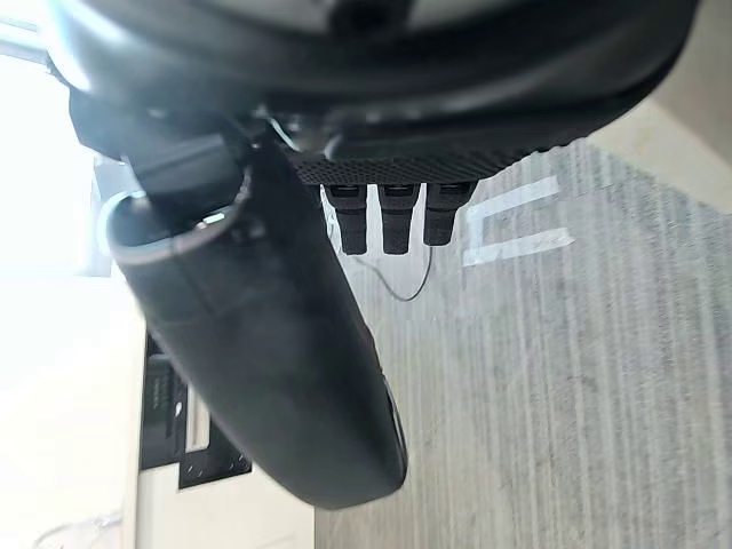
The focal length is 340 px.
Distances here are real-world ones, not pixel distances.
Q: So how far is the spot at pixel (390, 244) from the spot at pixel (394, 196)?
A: 4.4 cm
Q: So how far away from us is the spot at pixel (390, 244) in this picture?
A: 17.4 cm
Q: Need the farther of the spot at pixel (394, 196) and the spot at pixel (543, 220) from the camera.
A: the spot at pixel (543, 220)
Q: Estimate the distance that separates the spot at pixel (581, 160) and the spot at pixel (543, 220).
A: 13.4 cm
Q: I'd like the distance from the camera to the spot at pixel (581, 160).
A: 69.9 cm
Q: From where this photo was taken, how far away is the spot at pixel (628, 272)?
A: 62.2 cm
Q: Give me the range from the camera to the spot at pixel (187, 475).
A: 112.6 cm
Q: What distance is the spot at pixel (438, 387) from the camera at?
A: 100.4 cm
